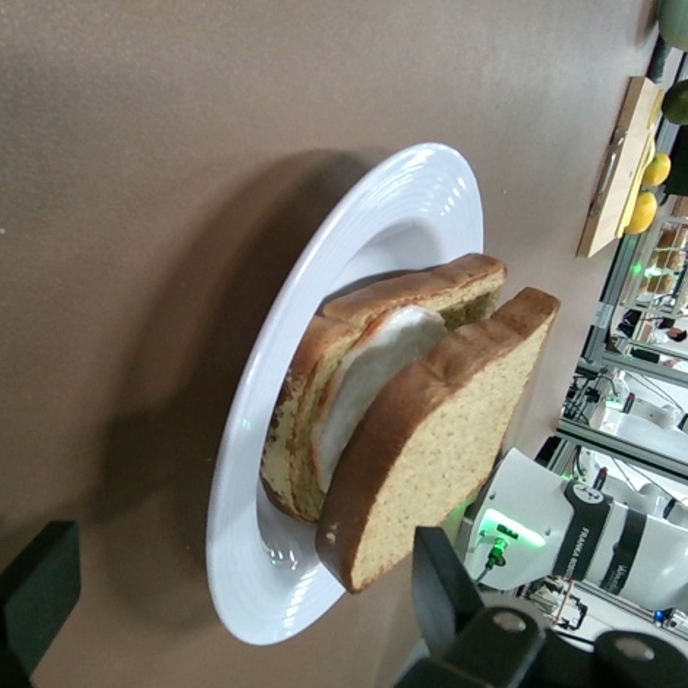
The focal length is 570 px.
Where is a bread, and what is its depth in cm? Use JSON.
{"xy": [422, 450], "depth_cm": 20.6}
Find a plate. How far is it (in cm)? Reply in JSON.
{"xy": [413, 212], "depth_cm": 22.4}
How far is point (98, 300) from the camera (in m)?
0.151
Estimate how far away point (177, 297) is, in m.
0.176
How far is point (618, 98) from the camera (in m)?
0.690
